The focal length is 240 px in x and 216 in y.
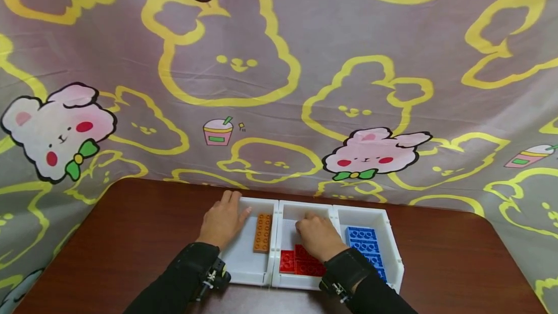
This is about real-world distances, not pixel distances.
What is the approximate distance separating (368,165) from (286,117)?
0.785 ft

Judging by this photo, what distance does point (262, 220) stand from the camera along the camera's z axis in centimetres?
56.2

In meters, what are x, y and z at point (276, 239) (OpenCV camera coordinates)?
(-0.005, 0.181, 0.476)

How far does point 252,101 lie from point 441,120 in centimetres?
32.8

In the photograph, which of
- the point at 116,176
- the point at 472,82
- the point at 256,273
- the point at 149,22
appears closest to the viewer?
the point at 149,22

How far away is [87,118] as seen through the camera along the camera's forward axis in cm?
46.2

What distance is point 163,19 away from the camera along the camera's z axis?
11.52 inches

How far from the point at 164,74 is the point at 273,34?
17.1 cm

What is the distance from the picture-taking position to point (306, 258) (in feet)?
1.636

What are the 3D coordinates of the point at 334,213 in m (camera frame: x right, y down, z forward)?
(0.122, 0.137, 0.531)

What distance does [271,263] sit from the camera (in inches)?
17.92

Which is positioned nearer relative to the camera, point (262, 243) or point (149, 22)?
point (149, 22)

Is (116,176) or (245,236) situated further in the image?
(116,176)

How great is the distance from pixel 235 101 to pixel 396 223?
1.701 ft

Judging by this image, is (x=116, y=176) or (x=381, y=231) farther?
(x=116, y=176)

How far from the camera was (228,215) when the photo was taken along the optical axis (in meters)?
0.476

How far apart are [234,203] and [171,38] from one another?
34.2 centimetres

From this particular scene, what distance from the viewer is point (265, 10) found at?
0.286m

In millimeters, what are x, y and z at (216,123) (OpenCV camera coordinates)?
(-114, -68, 440)

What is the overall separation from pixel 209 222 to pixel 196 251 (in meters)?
0.084

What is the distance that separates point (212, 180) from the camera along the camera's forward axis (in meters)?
0.627

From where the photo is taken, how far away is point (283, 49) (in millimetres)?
321

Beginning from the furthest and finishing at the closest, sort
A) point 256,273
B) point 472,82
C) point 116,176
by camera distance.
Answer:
point 116,176 > point 256,273 > point 472,82
